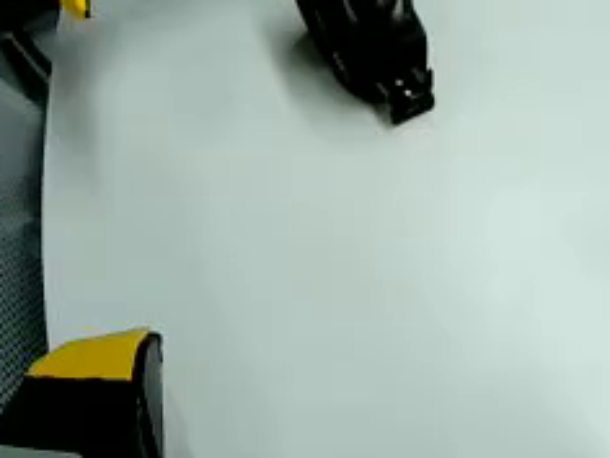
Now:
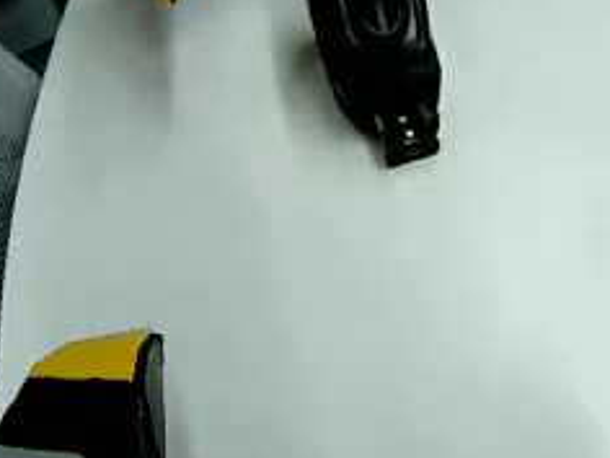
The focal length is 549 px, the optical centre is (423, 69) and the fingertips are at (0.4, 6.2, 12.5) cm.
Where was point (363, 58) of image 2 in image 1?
[359, 33]
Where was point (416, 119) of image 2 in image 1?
[411, 80]
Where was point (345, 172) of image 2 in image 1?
[351, 133]
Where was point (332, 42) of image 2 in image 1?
[329, 24]
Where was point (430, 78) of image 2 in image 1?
[419, 45]
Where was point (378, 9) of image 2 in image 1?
out of view
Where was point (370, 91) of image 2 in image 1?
[370, 61]
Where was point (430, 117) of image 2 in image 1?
[423, 78]
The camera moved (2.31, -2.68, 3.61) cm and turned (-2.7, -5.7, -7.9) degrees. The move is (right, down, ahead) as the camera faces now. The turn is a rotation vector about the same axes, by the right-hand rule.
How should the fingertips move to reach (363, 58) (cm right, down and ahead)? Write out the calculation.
Match in image 1: (359, 33)
Lens distortion: small
With the camera's turn undone = (359, 33) rotated by (2.7, 5.7, 7.9) degrees = (421, 3)
Shift in x = 421 - 363 = 58 px
Pixels from centre = 421 - 423 = -2 px
Depth = (focal length · move right - pixels from centre · move ahead) / shift = (549 · 2.31 - (-2) · 3.61) / 58 = (1268.19 - (-7.22)) / 58 = 1275.41 / 58 = 22.0 cm
Right of the camera = (x - centre x) · depth / focal length = (363 - 423) · 22.0 / 549 = -2.4 cm
Down from the camera = (y - centre y) · depth / focal length = (58 - 69) · 22.0 / 549 = -0.4 cm
Offset = (right, down, depth) - fingertips = (-2.4, -0.4, 22.0) - (0.4, 6.2, 12.5) = (-2.8, -6.6, 9.5) cm
If I closed now, would that point be between the fingertips? no
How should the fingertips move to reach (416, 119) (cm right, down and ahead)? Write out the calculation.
Match in image 1: (411, 80)
Lens distortion: small
With the camera's turn undone = (411, 80) rotated by (2.7, 5.7, 7.9) degrees = (466, 56)
Shift in y = 56 - 119 = -63 px
Pixels from centre = 56 - 69 = -13 px
Depth = (focal length · move down - pixels from centre · move ahead) / shift = (549 · (-2.68) - (-13) · 3.61) / (-63) = (-1471.32 - (-46.93)) / (-63) = -1424.39 / (-63) = 22.6 cm
Right of the camera = (x - centre x) · depth / focal length = (416 - 423) · 22.6 / 549 = -0.3 cm
Down from the camera = (y - centre y) · depth / focal length = (119 - 69) · 22.6 / 549 = 2.1 cm
Offset = (right, down, depth) - fingertips = (-0.3, 2.1, 22.6) - (0.4, 6.2, 12.5) = (-0.7, -4.1, 10.1) cm
If I closed now, would that point be between the fingertips? no
